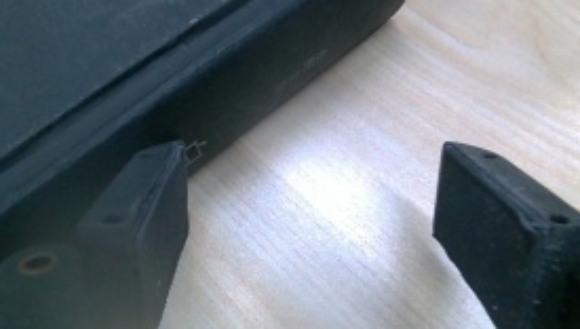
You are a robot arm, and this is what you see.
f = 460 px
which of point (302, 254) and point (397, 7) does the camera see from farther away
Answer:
point (397, 7)
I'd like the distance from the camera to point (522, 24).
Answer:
0.145 m
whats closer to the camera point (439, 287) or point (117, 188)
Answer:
point (117, 188)
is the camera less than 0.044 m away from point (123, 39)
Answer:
no
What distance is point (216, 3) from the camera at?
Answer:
0.088 m
